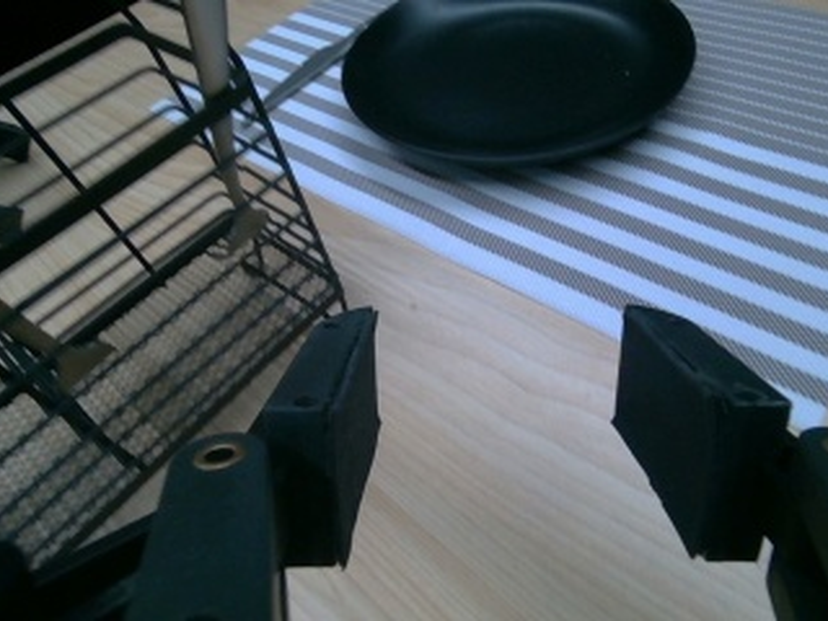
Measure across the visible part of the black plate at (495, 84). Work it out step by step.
Real size ~ 19.5 cm
Edge pixels: (345, 82), (681, 82)
Size in pixels = 681 - 345 = 336 px
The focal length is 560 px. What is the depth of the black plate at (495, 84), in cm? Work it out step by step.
Distance from the camera = focal length * real size / size in pixels = 560 * 19.5 / 336 = 32.5 cm
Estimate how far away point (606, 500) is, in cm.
20.7
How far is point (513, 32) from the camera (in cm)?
38.2
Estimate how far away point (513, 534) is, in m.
0.20
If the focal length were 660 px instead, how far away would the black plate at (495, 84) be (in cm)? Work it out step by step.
Distance from the camera = focal length * real size / size in pixels = 660 * 19.5 / 336 = 38.3 cm
